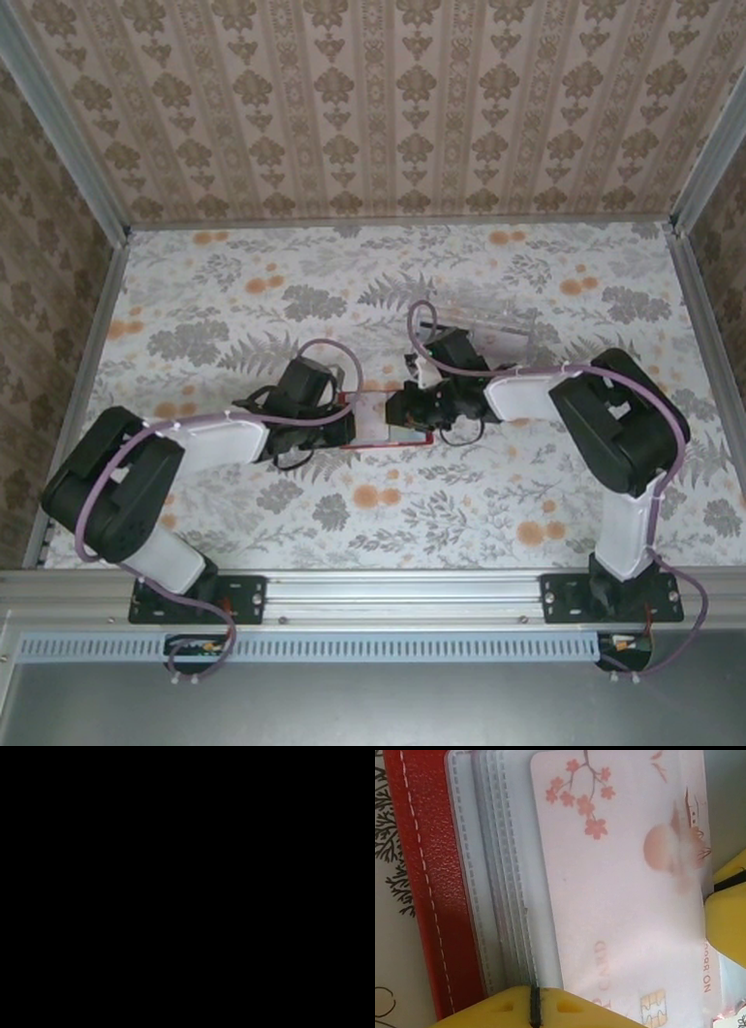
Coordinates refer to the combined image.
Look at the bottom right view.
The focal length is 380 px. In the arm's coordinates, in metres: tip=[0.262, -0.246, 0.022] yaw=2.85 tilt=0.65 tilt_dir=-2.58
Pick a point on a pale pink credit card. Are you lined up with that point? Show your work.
Pale pink credit card: at (621, 879)
Going straight down, the gripper lands at: (519, 996)
Gap right in the picture ≈ 0.022 m
Gap up in the picture ≈ 0.032 m
Picture right, in the arm's axes = (cos(yaw), sin(yaw)) = (cos(2.85), sin(2.85)) = (-0.958, 0.287)
Picture up, in the arm's axes = (-sin(yaw), cos(yaw)) = (-0.287, -0.958)
Move = gap right * picture right + gap up * picture up = 0.022 * (-0.958, 0.287) + 0.032 * (-0.287, -0.958) = (-0.030, -0.024) m
Target = tip + move = (0.262, -0.246) + (-0.030, -0.024) = (0.232, -0.270) m
Length of the move = sqrt((-0.030)^2 + (-0.024)^2) = 0.038 m
Lined up (within 0.02 m)? 0.038 >= 0.02, so no
